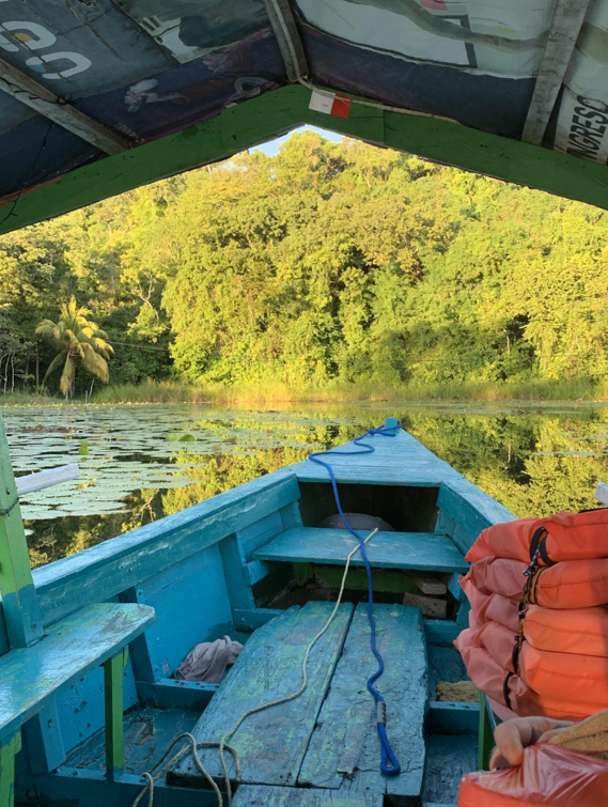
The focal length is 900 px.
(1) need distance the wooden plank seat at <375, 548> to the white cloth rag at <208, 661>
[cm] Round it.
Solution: 108 cm
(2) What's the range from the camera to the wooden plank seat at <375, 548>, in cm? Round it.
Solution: 415 cm
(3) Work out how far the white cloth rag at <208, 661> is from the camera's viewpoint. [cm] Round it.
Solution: 338 cm
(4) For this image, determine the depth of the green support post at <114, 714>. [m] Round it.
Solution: 2.62 m
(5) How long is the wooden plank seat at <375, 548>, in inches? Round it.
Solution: 37 in
